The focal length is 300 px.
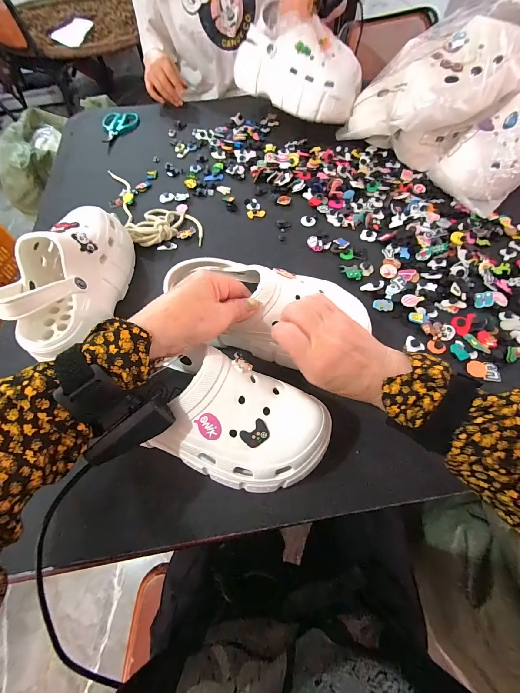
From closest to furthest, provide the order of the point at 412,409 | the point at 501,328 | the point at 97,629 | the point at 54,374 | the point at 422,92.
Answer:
1. the point at 54,374
2. the point at 412,409
3. the point at 501,328
4. the point at 422,92
5. the point at 97,629

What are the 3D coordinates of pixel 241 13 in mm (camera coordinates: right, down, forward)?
(-50, -890, 793)

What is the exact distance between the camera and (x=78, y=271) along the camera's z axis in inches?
15.17

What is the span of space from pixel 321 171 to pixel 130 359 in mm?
563

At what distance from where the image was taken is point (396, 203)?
1.810 feet

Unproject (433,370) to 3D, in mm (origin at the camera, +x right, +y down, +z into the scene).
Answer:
(147, 20, 252)

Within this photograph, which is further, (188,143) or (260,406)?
(188,143)

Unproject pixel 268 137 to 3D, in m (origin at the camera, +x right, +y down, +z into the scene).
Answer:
(0.018, -0.478, 0.680)

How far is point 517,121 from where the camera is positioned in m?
0.499

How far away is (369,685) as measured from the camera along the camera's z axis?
0.211 metres

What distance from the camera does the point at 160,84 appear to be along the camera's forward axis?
29.22 inches

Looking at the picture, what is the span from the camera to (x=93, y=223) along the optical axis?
0.431 m

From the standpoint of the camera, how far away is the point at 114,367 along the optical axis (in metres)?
0.218

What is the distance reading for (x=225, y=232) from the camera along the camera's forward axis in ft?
1.750

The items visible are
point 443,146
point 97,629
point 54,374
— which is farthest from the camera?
point 97,629

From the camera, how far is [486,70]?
0.472 meters

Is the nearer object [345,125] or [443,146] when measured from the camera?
[443,146]

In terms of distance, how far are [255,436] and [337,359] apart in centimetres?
10.1

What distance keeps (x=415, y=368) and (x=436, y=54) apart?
56.8cm

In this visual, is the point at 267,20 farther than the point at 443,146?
Yes

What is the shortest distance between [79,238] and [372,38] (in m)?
1.634

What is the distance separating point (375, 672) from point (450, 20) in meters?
0.936

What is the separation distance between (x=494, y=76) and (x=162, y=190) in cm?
59.6
